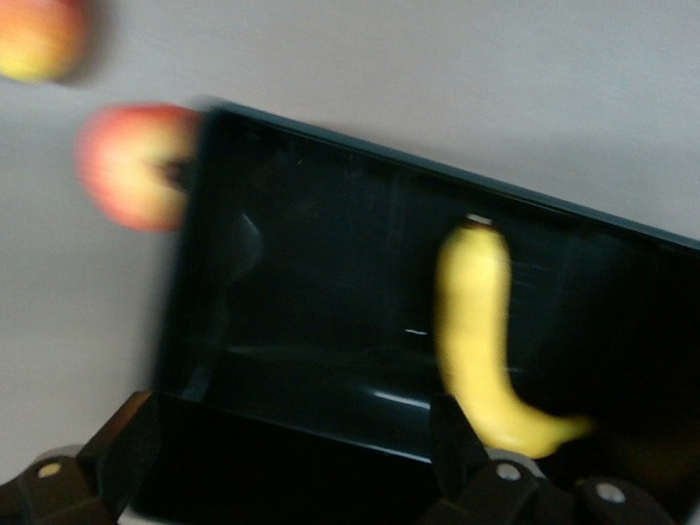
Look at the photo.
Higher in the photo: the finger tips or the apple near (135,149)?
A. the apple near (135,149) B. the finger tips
A
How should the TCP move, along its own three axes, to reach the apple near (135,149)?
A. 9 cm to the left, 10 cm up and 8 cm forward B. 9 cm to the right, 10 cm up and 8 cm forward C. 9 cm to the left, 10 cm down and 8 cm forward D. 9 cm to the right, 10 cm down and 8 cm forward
A
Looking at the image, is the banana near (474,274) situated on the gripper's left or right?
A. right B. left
A
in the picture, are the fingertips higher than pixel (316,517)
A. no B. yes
B
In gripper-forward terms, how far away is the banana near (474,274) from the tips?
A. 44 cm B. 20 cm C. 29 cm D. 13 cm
D
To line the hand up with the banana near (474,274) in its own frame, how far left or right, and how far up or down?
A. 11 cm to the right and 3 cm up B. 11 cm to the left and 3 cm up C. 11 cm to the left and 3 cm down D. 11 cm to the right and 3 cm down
A
